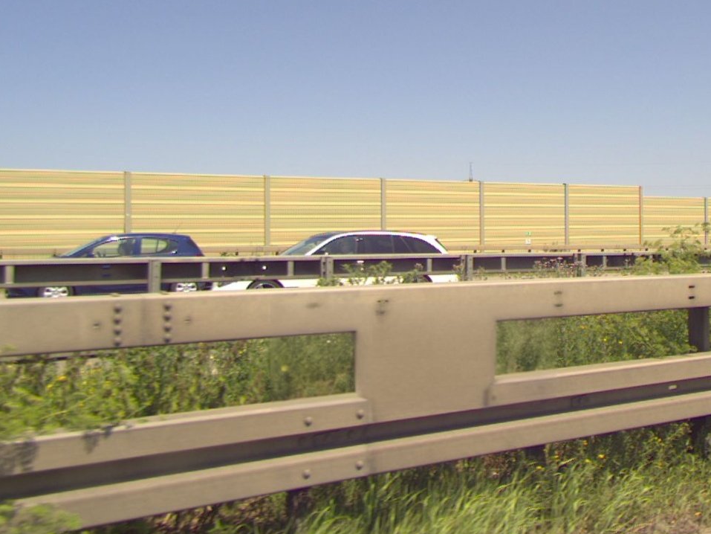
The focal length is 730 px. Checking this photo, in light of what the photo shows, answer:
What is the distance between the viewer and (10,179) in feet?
82.2

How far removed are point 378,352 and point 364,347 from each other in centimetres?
53

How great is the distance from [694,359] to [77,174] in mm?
24899

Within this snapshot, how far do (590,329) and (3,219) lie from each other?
2399 centimetres

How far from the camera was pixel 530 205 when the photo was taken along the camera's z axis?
111 feet

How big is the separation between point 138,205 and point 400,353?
2376 cm

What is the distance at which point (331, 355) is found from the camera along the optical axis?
450cm

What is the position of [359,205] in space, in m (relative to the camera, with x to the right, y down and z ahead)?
(0.22, -2.44, 30.29)

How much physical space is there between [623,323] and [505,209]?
1116 inches

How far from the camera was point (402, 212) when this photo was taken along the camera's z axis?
102 feet

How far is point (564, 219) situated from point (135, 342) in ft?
111

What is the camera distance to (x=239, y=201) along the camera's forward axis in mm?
28183

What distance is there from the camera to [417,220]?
3147 centimetres

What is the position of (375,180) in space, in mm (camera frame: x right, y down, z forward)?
(878, -3496, 30457)

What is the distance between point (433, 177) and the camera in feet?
104

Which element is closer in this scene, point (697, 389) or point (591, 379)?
point (591, 379)

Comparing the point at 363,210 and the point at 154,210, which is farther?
the point at 363,210

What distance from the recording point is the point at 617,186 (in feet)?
119

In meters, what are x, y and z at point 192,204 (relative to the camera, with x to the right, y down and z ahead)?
(-5.91, -2.23, 27.46)

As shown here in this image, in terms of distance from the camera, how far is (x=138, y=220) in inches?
1052

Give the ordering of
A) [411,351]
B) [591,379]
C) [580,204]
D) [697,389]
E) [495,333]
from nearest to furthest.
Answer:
[591,379]
[697,389]
[411,351]
[495,333]
[580,204]

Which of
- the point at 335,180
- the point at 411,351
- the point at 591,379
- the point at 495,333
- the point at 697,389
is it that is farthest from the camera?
the point at 335,180

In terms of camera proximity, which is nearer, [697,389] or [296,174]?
[697,389]
